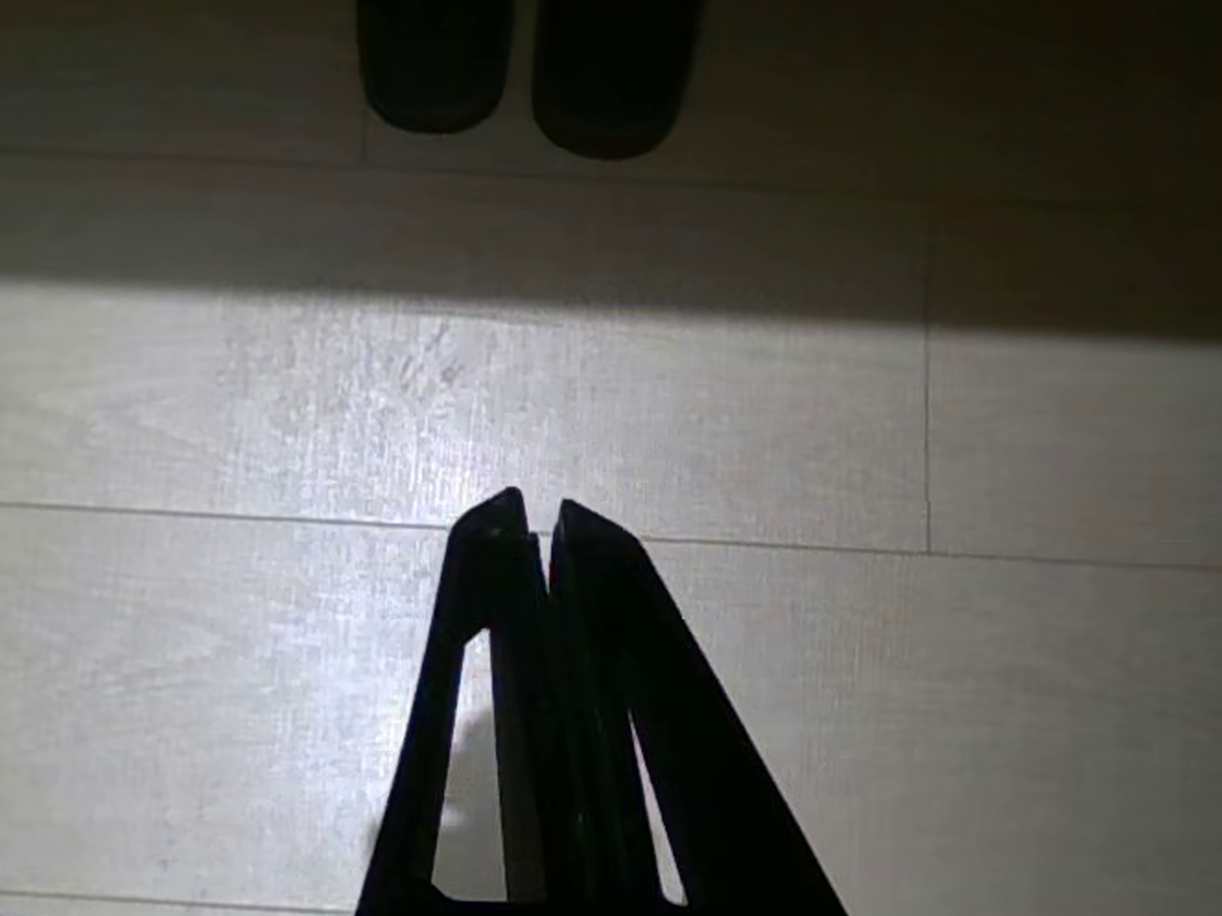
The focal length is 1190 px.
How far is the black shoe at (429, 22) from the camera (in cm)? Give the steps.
Actual size ≈ 8.4 cm
Edge pixels: (358, 22), (511, 22)
Apparent size = 511 - 358 = 153 px
Distance = focal length × actual size / apparent size = 1190 × 8.4 / 153 = 65.3 cm
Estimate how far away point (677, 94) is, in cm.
63.3
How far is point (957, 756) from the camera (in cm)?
60.3
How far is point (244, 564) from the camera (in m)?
0.616
